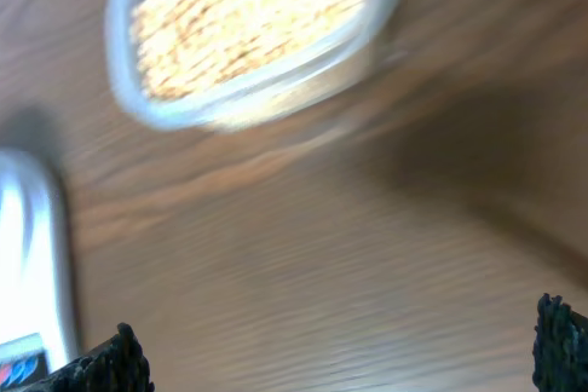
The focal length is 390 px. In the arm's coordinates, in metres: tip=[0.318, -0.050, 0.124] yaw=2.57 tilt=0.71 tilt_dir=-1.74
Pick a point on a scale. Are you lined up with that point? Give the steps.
Scale: at (9, 318)
Spot straight below the gripper: (406, 324)
Error right in the picture ≈ -0.297 m
Error up in the picture ≈ -0.003 m
Picture right, in the arm's axes = (cos(yaw), sin(yaw)) = (cos(2.57), sin(2.57)) = (-0.841, 0.541)
Picture up, in the arm's axes = (-sin(yaw), cos(yaw)) = (-0.541, -0.841)
Move = error right × picture right + error up × picture up = -0.297 × (-0.841, 0.541) + (-0.003) × (-0.541, -0.841) = (0.251, -0.158) m
Goal = tip + move = (0.318, -0.050) + (0.251, -0.158) = (0.569, -0.208) m
Distance to move = √(0.251² + (-0.158)²) = 0.297 m
Lined up (within 0.02 m)? 0.297 ≥ 0.02, so no
